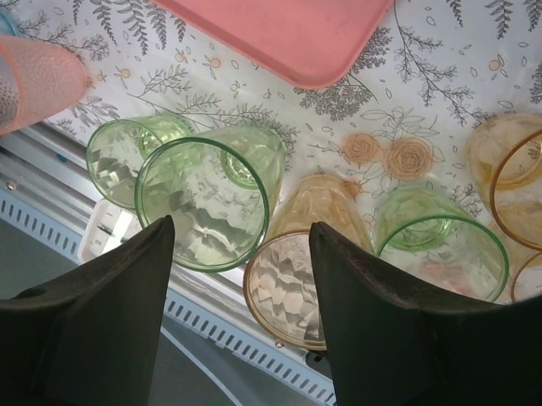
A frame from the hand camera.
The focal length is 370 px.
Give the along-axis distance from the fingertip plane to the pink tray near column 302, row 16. Roughly 20.7 centimetres ahead of the tips.
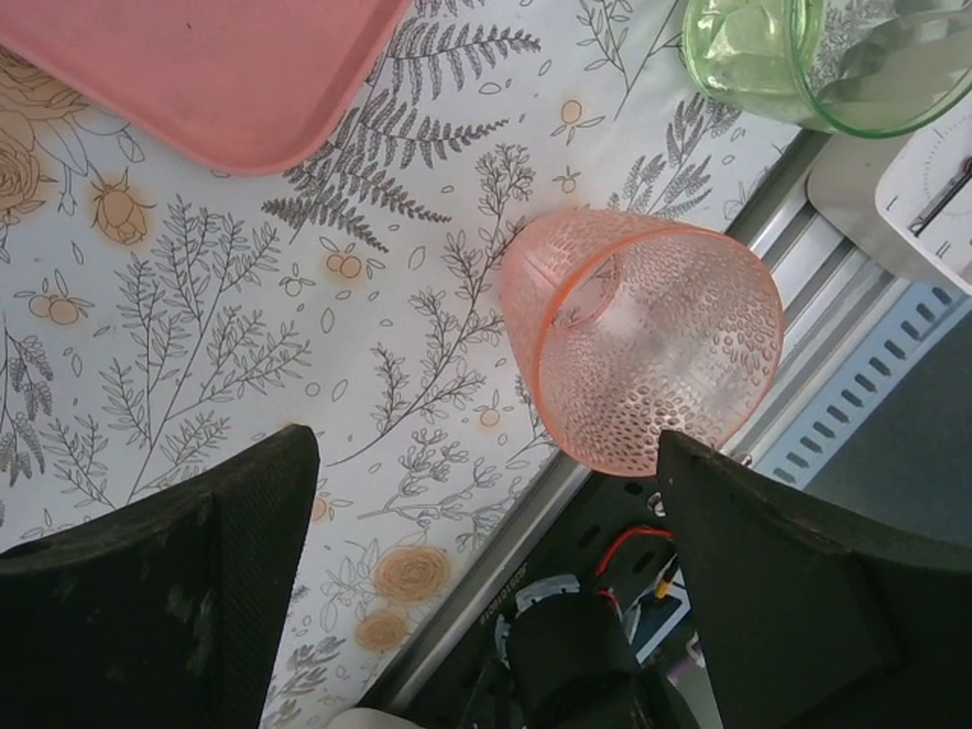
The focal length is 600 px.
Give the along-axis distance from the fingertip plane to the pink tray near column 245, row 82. Roughly 12.3 centimetres ahead of the tips.
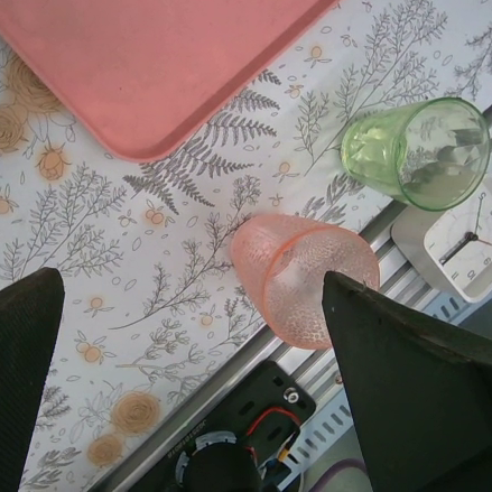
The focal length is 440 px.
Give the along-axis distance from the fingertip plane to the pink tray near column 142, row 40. Roughly 20.3 centimetres ahead of the tips.
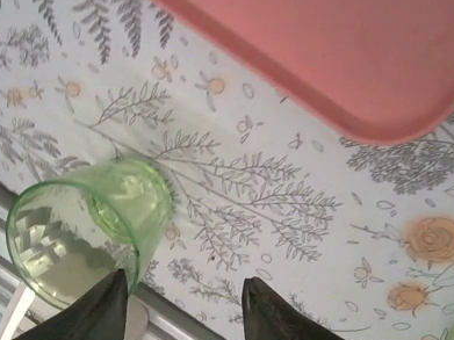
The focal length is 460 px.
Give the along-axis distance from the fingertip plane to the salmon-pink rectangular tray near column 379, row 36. Roughly 12.8 centimetres ahead of the tips.
